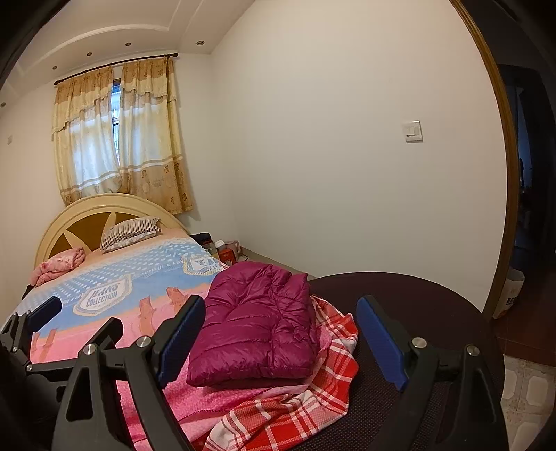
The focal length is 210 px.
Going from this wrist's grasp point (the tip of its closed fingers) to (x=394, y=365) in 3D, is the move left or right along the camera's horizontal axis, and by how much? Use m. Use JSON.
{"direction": "right", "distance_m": 0.047}

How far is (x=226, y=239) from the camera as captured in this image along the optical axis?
2443 mm

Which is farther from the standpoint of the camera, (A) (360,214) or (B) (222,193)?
(B) (222,193)

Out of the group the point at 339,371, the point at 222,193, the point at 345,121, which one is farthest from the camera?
the point at 222,193

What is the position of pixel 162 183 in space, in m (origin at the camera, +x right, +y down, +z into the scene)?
(-1.200, -0.568, 1.890)

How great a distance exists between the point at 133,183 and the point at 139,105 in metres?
0.875

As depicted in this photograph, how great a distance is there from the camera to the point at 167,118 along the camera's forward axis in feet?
5.755

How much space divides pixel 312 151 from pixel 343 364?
1258 mm

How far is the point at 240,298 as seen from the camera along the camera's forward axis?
438 millimetres

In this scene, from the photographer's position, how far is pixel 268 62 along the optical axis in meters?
1.258

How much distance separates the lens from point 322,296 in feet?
1.784

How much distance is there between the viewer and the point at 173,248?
1.194 meters

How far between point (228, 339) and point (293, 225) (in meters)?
1.396

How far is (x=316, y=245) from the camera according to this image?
1.540 metres

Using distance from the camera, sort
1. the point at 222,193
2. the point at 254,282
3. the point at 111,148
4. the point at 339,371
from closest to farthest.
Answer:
1. the point at 339,371
2. the point at 254,282
3. the point at 111,148
4. the point at 222,193

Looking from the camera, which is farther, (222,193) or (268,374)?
(222,193)

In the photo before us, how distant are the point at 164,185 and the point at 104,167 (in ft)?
2.357

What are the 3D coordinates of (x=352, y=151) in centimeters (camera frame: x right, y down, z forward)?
(39.8, -48.1, 106.0)

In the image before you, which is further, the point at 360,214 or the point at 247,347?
the point at 360,214

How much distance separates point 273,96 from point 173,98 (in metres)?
1.237

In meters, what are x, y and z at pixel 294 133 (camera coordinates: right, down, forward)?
(0.100, -0.726, 1.339)

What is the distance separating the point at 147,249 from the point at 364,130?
59.72 inches

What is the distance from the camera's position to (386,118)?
0.830 m

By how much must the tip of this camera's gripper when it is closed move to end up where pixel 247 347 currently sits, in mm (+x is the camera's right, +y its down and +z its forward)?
(-52, 132, 168)

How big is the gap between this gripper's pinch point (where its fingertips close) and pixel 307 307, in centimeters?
29.6

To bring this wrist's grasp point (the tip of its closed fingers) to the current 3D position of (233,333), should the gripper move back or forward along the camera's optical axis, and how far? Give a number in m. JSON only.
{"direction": "forward", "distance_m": 0.197}

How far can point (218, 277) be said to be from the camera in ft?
1.656
